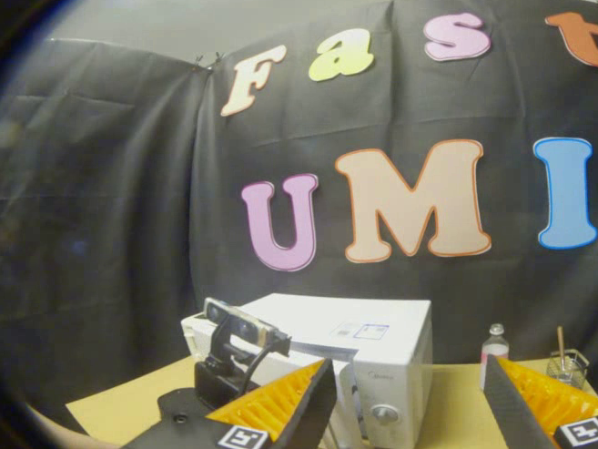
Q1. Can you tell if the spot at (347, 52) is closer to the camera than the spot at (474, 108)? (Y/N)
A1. N

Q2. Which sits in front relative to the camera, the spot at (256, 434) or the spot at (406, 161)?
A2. spot at (256, 434)

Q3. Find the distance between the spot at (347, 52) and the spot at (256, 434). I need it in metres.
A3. 0.988

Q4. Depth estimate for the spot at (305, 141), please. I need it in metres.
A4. 0.834

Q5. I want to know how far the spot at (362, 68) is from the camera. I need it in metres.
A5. 0.742

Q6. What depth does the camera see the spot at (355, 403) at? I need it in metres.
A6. 0.368

